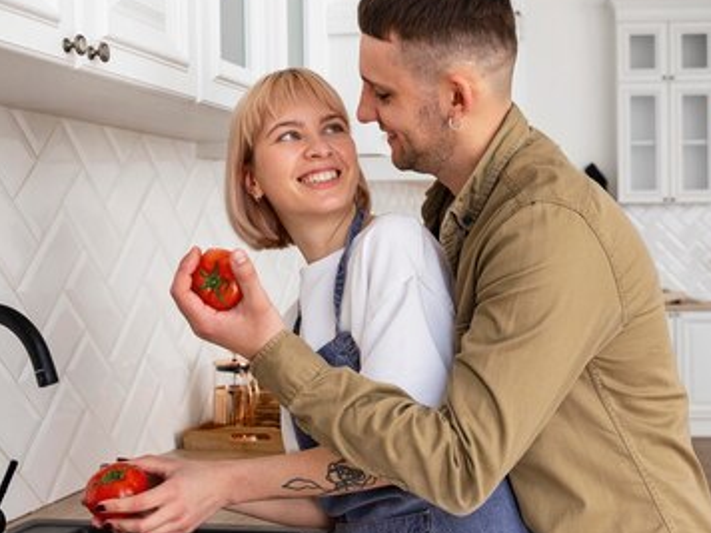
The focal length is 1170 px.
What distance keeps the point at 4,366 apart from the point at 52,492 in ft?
0.88

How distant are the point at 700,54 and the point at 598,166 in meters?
1.04

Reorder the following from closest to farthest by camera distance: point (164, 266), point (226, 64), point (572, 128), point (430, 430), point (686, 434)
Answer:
point (430, 430) < point (686, 434) < point (226, 64) < point (164, 266) < point (572, 128)

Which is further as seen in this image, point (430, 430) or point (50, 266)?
point (50, 266)

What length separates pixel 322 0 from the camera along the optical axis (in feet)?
9.07

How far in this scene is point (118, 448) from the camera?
7.53 feet

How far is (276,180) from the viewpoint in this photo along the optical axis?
1.65m

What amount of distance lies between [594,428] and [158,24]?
2.72ft

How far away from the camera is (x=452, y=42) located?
1.46 meters

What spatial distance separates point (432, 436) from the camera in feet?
4.12

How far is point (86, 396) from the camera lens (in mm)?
2194

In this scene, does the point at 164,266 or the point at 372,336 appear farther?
the point at 164,266

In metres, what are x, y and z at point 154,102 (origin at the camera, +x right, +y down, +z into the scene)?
(-0.32, -0.26, 1.85)

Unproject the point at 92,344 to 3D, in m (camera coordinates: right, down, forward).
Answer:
(-0.50, 0.15, 2.22)

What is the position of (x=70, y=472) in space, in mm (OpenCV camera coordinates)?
(-519, 375, 2129)

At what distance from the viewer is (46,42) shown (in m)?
1.36

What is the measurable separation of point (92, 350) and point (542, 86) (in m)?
6.72

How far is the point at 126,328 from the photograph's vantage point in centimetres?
235

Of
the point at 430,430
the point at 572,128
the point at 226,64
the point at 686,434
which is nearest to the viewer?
the point at 430,430

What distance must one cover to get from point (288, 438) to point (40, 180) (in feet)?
2.49

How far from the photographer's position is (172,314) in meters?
2.57

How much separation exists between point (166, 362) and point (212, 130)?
0.52 meters

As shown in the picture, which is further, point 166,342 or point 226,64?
point 166,342
